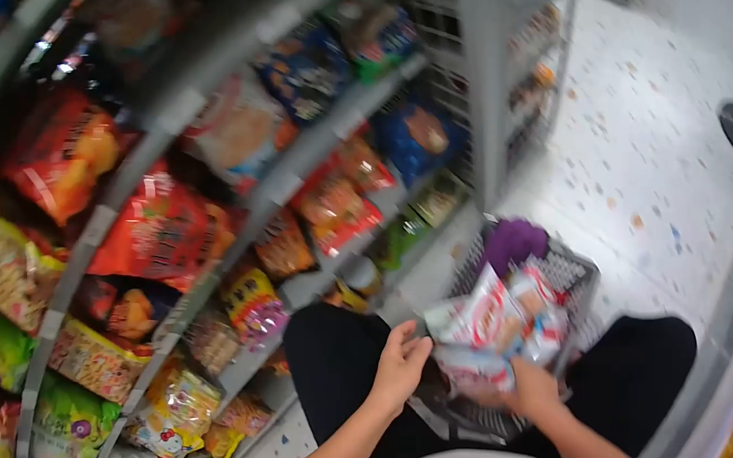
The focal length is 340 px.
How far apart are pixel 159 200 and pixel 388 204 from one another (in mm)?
468

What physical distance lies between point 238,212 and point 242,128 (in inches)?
5.35

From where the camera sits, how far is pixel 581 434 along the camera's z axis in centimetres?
32.4

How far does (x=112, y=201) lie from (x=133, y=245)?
59mm

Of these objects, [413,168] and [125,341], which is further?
[413,168]

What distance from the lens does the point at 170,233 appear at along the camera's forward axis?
362 mm

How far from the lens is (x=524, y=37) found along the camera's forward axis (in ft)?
1.661

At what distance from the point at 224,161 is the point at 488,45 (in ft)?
1.444

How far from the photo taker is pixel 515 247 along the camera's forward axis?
73.2 cm

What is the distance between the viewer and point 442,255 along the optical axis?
101.6 cm

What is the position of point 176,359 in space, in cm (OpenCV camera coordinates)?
(-41.0, 26.8, 60.3)

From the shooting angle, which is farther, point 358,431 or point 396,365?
point 396,365

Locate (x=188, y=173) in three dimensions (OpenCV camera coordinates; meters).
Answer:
(-0.288, -0.088, 0.491)

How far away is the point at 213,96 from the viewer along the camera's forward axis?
0.418 m

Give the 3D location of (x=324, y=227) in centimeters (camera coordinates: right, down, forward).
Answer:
(-8.5, -0.3, 68.3)

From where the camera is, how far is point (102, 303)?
0.357m

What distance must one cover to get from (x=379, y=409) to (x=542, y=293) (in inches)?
18.50

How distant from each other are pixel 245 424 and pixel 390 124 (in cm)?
82.5

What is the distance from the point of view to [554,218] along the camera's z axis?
926mm

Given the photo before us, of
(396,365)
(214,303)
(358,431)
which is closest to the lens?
(358,431)

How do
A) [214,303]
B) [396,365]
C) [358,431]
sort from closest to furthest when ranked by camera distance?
[358,431] < [396,365] < [214,303]

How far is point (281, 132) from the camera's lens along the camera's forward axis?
508mm
